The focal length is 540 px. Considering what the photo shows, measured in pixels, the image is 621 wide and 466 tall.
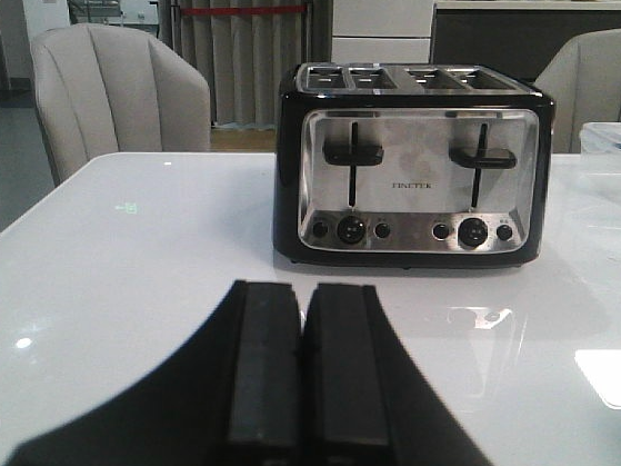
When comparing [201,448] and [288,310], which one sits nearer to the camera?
[201,448]

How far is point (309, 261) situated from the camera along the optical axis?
53.6cm

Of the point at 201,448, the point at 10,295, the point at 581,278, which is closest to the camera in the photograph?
the point at 201,448

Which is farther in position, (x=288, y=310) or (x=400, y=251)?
(x=400, y=251)

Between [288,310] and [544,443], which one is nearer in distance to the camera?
[288,310]

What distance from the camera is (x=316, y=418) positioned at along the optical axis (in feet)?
0.255

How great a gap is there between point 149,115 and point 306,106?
3.800 feet

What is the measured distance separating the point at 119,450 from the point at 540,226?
1.715ft

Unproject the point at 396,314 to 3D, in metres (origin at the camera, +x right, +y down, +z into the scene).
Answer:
(0.074, 0.070, 0.478)

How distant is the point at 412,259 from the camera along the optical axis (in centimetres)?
52.7

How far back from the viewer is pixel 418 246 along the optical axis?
52.0 cm

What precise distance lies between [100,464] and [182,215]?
63.1cm

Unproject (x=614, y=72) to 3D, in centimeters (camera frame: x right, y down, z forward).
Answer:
(88.8, -46.8, 158.6)

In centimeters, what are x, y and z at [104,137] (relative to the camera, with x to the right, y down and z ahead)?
(-55.6, -25.9, 146.2)

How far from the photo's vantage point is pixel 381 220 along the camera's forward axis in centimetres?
52.1

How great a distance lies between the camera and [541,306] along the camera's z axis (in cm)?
49.4

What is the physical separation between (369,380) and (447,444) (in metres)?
0.015

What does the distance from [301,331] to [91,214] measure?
2.064 ft

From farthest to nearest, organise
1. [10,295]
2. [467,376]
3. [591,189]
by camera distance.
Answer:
[591,189] > [10,295] > [467,376]

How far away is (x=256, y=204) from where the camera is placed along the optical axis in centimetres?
70.9

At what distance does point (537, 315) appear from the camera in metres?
0.481

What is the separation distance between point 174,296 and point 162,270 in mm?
55

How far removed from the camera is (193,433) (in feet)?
0.226
